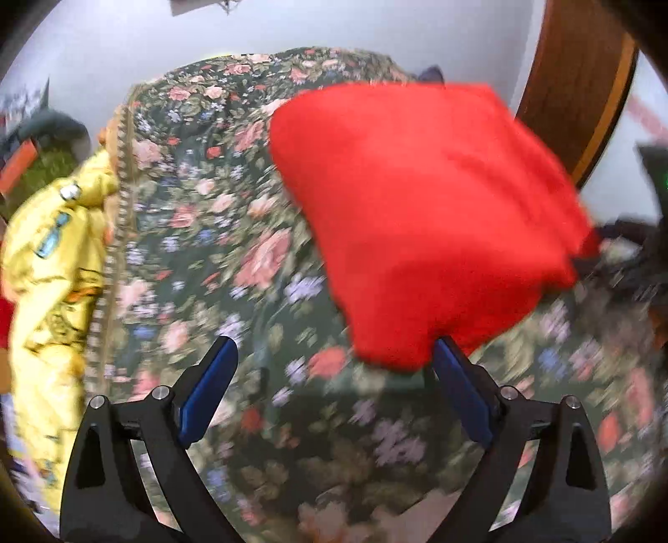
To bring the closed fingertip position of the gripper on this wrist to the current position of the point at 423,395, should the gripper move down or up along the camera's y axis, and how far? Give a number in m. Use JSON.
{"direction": "down", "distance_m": 0.029}

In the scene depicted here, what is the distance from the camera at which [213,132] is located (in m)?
0.37

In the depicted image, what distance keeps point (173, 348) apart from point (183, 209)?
9.63 inches

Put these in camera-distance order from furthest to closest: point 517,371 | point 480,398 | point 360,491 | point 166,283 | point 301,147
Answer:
point 166,283
point 301,147
point 517,371
point 360,491
point 480,398

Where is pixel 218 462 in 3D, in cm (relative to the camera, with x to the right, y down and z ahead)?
(-7.1, 11.8, 11.5)

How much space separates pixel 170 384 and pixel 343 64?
57.5cm

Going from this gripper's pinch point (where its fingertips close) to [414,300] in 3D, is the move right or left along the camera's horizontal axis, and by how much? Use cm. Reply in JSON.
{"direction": "right", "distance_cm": 3.5}

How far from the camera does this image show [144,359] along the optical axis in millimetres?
182

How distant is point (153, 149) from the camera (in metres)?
0.32

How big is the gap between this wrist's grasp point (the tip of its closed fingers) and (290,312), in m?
0.05

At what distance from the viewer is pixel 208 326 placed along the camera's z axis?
18.4 centimetres

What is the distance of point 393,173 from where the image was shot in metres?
0.12

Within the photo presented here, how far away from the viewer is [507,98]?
4.259ft

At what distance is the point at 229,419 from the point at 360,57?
677 millimetres

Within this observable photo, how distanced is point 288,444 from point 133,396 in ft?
0.50

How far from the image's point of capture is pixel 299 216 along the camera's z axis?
0.699 feet

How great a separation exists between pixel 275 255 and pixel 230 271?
5.3 cm

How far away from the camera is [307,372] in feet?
0.45

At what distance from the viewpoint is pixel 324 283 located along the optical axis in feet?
0.56

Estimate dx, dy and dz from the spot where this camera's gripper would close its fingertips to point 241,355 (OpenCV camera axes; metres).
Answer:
(-0.063, 0.024, 0.033)

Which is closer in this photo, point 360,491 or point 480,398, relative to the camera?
point 480,398

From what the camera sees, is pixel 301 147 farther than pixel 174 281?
No

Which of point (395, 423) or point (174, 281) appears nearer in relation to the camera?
point (395, 423)

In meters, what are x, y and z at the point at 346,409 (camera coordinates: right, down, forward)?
(0.006, 0.071, 0.120)

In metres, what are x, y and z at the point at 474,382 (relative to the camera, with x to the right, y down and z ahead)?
(0.050, 0.039, 0.075)

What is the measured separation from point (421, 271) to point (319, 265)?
0.09 meters

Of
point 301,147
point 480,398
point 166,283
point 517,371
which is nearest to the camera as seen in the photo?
point 480,398
